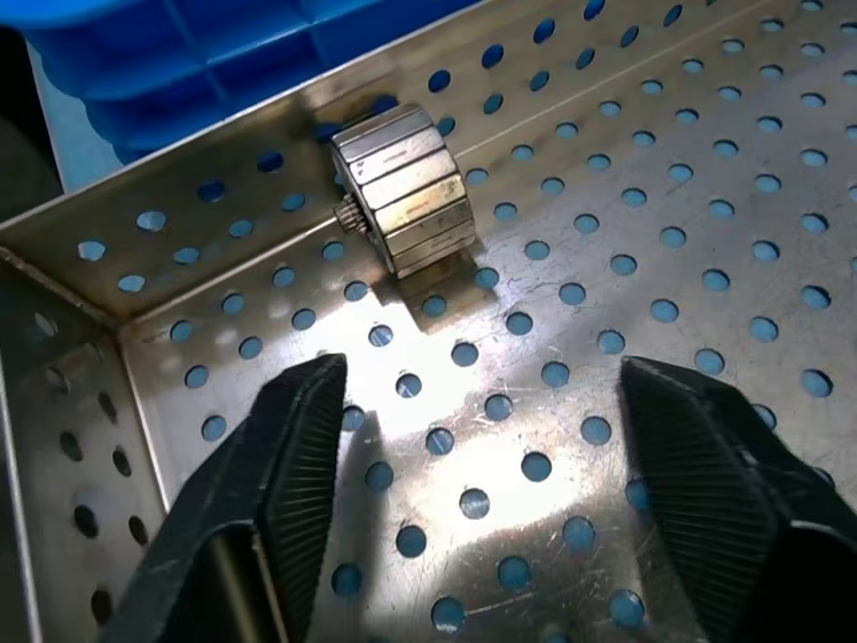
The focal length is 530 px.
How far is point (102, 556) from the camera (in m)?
0.090
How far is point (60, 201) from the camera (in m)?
0.103
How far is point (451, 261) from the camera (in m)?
0.133
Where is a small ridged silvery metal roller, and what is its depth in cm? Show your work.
Position in the image: (406, 201)
Edges: (362, 123), (432, 262)
Span in pixels = sqrt((432 - 362)^2 + (262 - 123)^2) = 156 px
Physical span ≈ 3.5 cm
Depth = focal length * physical span / span in pixels = 530 * 3.5 / 156 = 11.9 cm
